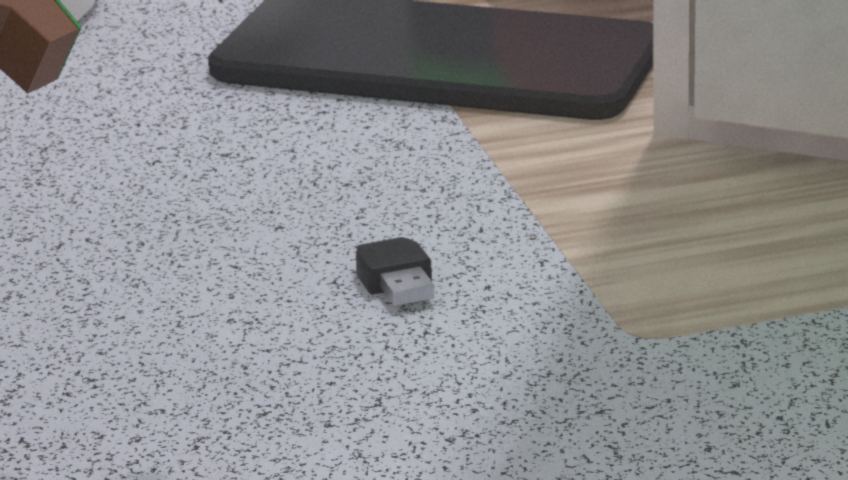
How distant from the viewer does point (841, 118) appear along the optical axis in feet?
2.646

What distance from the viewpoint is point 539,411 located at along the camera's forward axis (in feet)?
2.286

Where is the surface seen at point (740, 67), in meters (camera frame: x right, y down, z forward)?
(0.095, -0.052, 0.812)

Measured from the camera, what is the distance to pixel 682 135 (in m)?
0.843

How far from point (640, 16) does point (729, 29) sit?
12.9cm

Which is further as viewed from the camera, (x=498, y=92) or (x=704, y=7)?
(x=498, y=92)

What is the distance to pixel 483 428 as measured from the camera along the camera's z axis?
2.264 ft

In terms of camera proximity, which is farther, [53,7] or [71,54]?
[71,54]

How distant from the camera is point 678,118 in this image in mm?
841

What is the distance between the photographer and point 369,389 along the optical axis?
0.710 metres

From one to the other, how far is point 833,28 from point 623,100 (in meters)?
0.088

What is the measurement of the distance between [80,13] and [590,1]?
17.8 centimetres

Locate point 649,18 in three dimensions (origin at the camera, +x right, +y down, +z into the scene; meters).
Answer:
(0.078, -0.076, 0.934)

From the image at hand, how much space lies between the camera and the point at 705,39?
81.3cm

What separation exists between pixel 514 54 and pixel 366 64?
49mm

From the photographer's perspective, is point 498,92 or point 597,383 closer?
point 597,383

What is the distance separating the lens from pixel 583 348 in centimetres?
72.6
